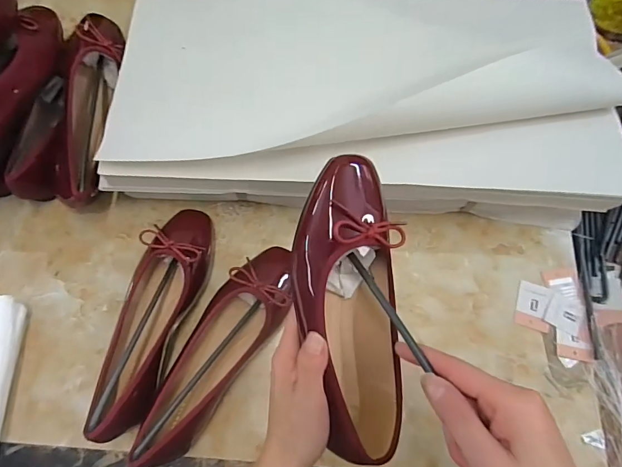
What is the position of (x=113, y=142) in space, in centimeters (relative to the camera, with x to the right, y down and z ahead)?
(-20.9, -9.6, 40.8)

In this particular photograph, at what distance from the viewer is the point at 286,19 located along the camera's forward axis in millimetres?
495

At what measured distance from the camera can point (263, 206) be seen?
0.478 metres

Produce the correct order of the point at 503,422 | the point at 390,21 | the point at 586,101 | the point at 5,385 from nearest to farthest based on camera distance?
1. the point at 503,422
2. the point at 5,385
3. the point at 586,101
4. the point at 390,21

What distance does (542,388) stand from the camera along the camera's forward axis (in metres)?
0.414

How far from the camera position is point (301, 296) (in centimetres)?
30.3

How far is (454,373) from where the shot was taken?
252 mm

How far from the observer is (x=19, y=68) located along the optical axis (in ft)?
1.419

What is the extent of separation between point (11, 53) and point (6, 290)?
0.264 metres

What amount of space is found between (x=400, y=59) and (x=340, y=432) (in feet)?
1.456

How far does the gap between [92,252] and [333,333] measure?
30.9 centimetres

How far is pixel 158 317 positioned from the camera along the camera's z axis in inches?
16.41

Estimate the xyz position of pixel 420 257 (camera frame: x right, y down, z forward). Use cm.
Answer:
(12.8, 2.8, 45.9)

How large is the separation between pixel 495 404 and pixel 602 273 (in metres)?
0.331

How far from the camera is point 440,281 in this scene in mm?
452

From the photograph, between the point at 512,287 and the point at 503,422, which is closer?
the point at 503,422

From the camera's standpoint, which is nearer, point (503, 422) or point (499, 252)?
point (503, 422)

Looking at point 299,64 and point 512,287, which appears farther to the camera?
point 299,64

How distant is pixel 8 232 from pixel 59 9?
349 mm

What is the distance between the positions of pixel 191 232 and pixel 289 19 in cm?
29.3

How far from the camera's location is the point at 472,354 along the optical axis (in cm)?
42.6

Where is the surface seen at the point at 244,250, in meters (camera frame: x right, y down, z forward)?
(-0.079, 0.021, 0.459)

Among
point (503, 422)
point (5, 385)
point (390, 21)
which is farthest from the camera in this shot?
point (390, 21)
